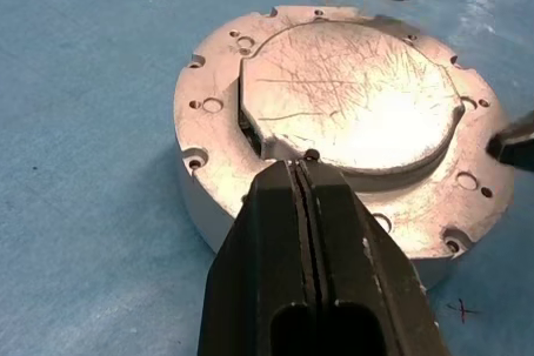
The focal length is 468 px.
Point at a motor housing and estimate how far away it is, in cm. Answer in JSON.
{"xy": [346, 135], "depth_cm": 11.0}
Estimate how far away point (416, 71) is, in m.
0.128
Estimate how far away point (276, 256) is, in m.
0.066
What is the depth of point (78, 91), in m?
0.162
